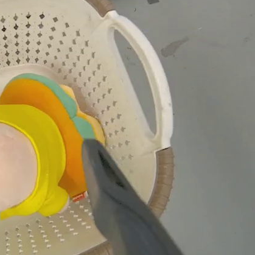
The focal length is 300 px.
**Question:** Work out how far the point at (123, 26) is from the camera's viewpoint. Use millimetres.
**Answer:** 239

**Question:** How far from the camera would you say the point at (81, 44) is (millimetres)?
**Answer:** 292

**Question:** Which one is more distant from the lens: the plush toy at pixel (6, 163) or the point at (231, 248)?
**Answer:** point at (231, 248)

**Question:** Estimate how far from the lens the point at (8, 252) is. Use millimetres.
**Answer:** 241

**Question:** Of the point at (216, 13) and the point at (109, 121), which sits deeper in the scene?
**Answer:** point at (216, 13)

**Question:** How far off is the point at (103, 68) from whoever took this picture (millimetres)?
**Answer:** 282

